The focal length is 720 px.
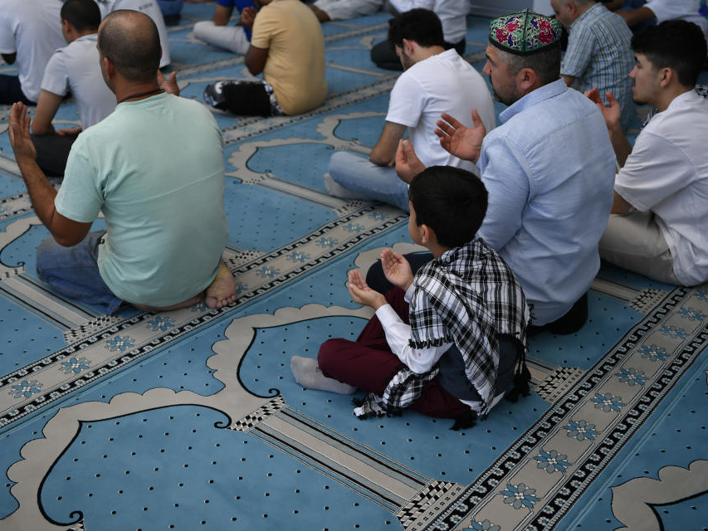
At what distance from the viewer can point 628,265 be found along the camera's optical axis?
279 cm

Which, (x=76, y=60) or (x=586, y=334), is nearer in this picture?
(x=586, y=334)

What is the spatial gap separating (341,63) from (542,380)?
161 inches

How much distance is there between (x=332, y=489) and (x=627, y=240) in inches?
61.9

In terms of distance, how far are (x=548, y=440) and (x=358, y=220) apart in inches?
59.6

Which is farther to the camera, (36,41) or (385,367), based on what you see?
(36,41)

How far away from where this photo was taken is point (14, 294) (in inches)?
104

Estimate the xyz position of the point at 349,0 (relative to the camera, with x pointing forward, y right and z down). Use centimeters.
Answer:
(721, -4, -265)

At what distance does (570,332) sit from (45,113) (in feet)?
8.56

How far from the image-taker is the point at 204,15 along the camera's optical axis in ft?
24.0

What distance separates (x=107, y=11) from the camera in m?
4.89

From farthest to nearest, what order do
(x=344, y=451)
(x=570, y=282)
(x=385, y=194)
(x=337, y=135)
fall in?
1. (x=337, y=135)
2. (x=385, y=194)
3. (x=570, y=282)
4. (x=344, y=451)

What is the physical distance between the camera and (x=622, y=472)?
73.7 inches

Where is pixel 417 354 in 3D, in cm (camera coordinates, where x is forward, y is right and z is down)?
(189, 17, 23)

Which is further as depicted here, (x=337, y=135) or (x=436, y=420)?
(x=337, y=135)

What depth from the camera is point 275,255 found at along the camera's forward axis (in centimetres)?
293

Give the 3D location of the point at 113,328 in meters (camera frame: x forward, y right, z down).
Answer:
(2.45, -0.82, 0.22)

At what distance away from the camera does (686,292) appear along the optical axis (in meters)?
2.70

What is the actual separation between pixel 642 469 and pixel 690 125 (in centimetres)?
126

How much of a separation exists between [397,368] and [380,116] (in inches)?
112

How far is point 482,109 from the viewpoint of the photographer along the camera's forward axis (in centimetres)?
291

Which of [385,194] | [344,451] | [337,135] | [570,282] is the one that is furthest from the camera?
[337,135]

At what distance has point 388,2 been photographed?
7.46m
